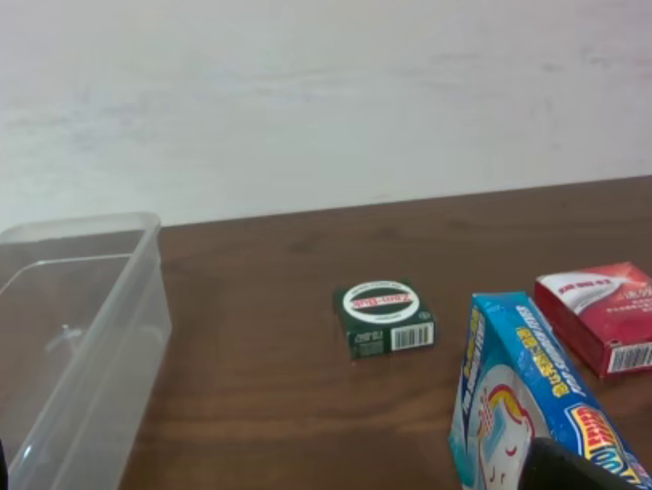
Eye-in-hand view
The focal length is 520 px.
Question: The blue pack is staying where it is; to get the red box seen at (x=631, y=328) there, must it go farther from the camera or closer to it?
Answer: Closer

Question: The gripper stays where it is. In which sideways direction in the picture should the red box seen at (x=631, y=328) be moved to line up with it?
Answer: Left

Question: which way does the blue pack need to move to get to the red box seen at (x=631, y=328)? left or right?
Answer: Right

